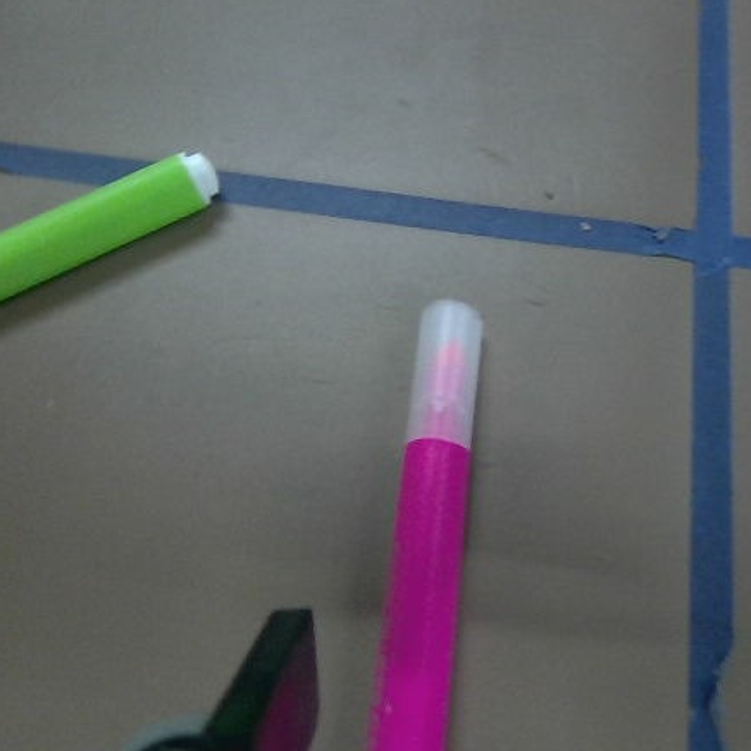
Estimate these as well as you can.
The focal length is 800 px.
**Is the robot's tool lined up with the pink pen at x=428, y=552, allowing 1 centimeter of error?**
no

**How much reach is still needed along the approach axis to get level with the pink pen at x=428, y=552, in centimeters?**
roughly 1.5 centimeters

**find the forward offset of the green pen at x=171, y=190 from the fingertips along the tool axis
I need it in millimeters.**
roughly 58 millimeters

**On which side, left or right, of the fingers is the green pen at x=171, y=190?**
left

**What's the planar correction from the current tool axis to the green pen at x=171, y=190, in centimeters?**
9.6 centimeters to the left, then 9.0 centimeters up

